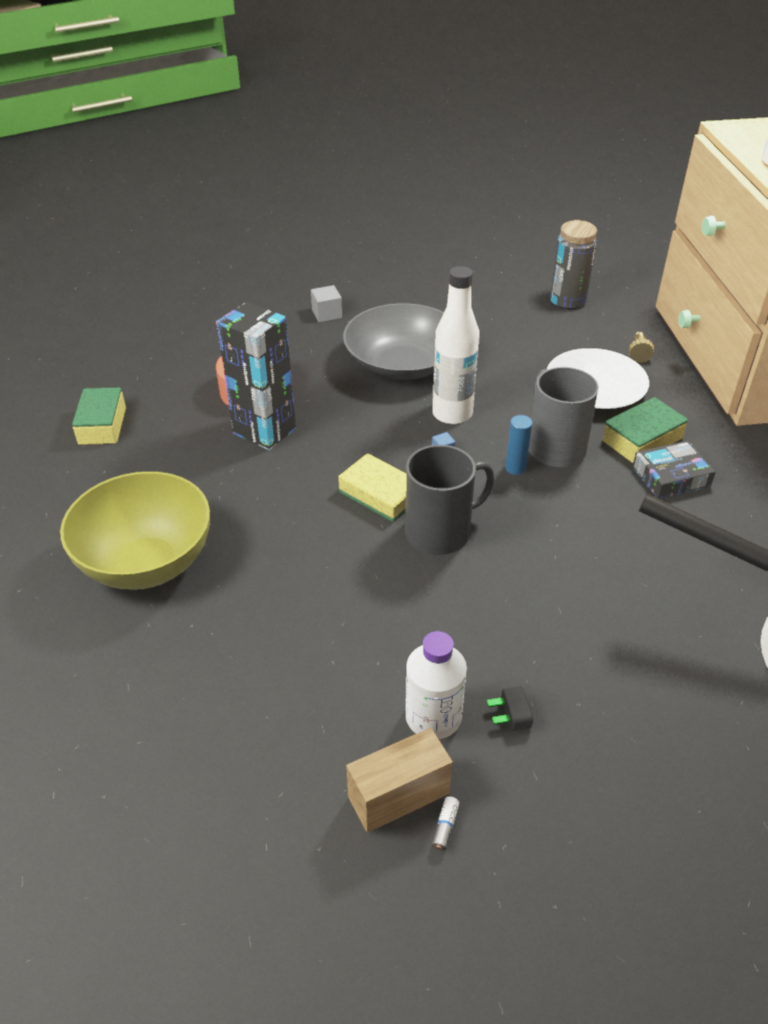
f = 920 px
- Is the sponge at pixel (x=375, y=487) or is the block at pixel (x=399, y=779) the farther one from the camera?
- The sponge is further away.
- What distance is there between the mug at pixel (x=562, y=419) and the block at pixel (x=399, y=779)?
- Roughly 0.6m in a straight line.
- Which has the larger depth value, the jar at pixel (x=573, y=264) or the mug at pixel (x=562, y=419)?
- Farther: the jar
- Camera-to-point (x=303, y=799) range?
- Approximately 0.9m.
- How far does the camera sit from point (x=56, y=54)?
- 2.1m, roughly.
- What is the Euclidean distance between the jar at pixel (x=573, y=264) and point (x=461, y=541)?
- 0.6m or so.
